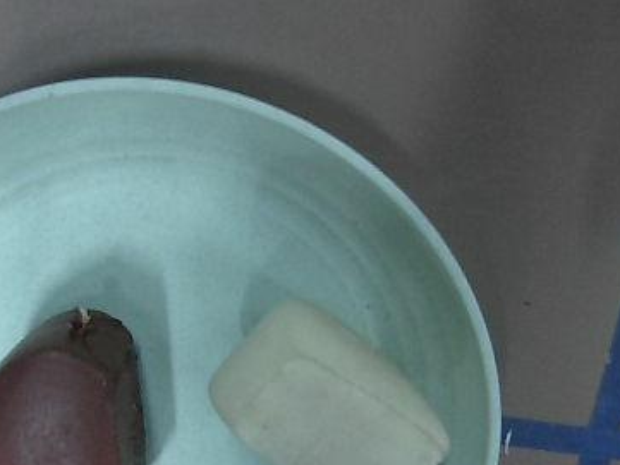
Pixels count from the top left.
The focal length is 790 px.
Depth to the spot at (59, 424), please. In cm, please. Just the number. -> 19.7
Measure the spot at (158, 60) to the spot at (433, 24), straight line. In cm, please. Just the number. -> 7.6
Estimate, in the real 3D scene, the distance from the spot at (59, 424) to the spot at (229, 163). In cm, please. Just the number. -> 8.3
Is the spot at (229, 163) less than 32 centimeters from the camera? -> yes
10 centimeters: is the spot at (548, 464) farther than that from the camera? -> yes
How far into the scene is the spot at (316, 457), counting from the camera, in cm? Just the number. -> 19.9
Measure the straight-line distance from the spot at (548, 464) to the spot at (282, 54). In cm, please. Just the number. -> 15.1
